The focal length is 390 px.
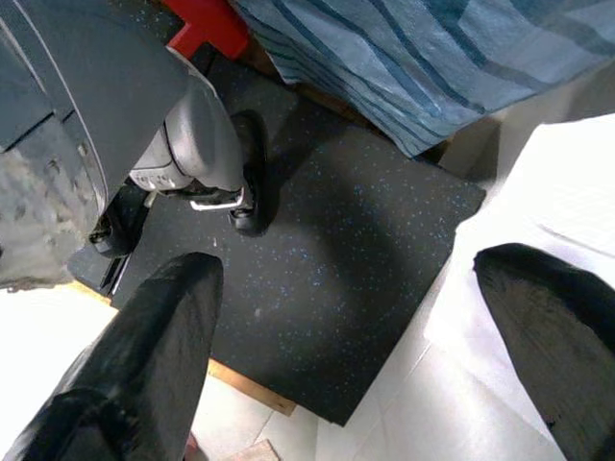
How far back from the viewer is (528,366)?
0.270 ft

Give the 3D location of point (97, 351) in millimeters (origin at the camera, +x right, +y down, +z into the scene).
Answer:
(-33, 19, 59)

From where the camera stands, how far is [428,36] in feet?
0.868

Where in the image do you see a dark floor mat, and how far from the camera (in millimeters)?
(336, 260), 649 millimeters

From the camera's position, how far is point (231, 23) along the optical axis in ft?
1.875

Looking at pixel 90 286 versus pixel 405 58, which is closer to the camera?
pixel 405 58

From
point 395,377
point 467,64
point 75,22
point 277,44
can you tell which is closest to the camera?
point 75,22

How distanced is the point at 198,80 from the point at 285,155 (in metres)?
0.335

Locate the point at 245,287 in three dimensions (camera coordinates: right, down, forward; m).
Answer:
(-0.113, 0.109, 0.670)

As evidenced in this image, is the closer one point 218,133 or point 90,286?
point 218,133

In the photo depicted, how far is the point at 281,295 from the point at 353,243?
15.3 cm

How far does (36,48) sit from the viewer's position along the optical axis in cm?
13.0

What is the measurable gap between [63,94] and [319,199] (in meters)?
0.506

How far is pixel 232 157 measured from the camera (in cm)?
38.0

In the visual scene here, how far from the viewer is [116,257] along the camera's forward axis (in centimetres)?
66.2

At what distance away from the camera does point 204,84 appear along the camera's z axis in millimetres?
312

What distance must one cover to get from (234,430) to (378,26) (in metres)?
0.906

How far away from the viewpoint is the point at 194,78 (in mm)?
293
